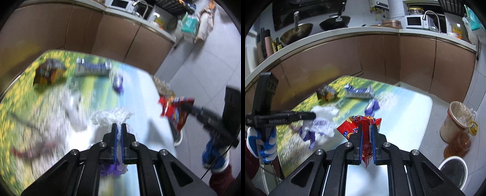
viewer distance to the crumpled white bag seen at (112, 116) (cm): 13
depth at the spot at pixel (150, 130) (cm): 25
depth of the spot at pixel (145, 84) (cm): 39
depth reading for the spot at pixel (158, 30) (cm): 73
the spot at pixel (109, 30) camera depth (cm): 83
